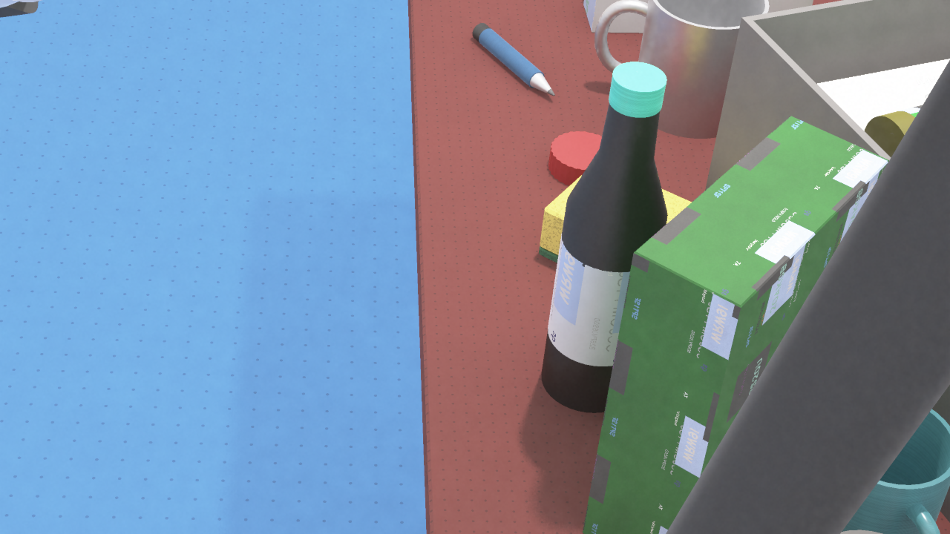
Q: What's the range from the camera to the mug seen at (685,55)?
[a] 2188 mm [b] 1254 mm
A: b
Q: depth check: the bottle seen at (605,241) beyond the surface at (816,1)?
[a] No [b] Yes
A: a
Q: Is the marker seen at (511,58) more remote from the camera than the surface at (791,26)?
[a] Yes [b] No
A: a
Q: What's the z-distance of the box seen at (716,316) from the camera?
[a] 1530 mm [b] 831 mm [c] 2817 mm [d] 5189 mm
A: b
